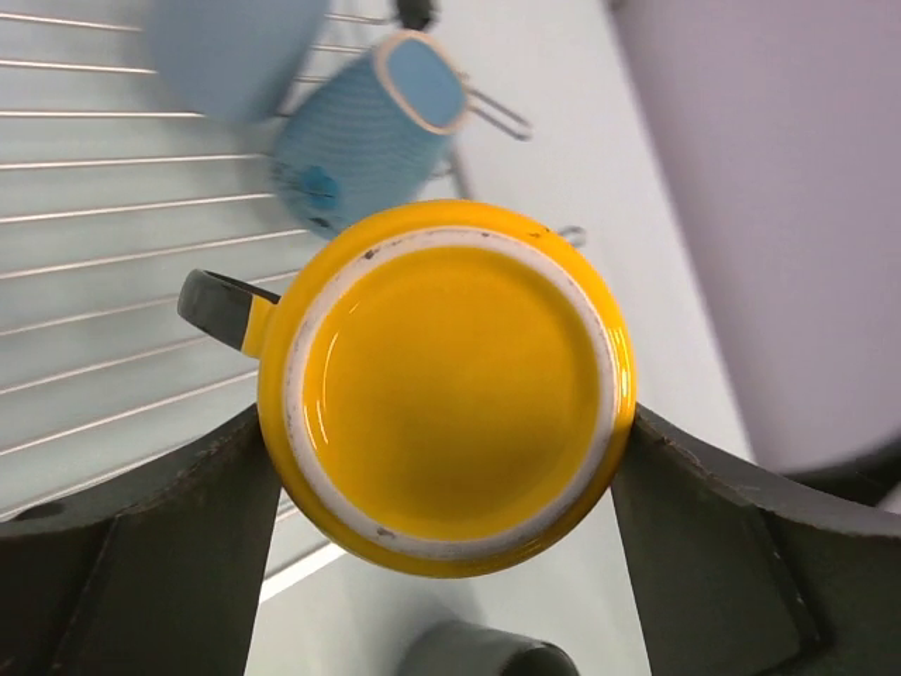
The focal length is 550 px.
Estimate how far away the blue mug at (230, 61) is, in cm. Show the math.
True span ≈ 7.7 cm
Opposite edges: (152, 61), (303, 61)
Span in pixels = 303 - 152 = 151 px
Depth = focal length * true span / span in pixels = 550 * 7.7 / 151 = 28.0 cm
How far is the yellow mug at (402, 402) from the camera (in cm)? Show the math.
True span ≈ 8.1 cm
Opposite edges: (266, 445), (626, 332)
Span in pixels = sqrt((626 - 266)^2 + (445 - 332)^2) = 377 px
Depth = focal length * true span / span in pixels = 550 * 8.1 / 377 = 11.8 cm
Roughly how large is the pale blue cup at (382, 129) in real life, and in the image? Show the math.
True span ≈ 11.6 cm
Opposite edges: (286, 204), (457, 72)
Span in pixels = sqrt((457 - 286)^2 + (204 - 72)^2) = 216 px
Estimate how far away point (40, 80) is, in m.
0.289
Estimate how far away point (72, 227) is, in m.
0.286
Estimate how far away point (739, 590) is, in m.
0.073
